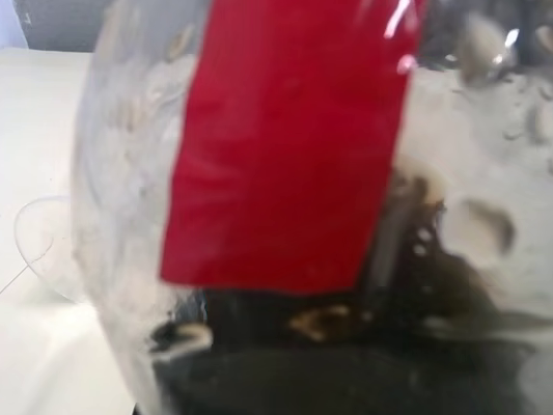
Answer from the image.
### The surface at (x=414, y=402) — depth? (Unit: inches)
About 3.3in

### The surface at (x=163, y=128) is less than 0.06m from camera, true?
No

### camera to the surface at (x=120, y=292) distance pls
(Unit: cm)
About 12.9cm

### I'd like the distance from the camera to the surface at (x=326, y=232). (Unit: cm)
About 10.4cm

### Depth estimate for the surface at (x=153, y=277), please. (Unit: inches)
About 4.8in

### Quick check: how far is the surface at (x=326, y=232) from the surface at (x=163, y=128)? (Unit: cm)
About 7.6cm

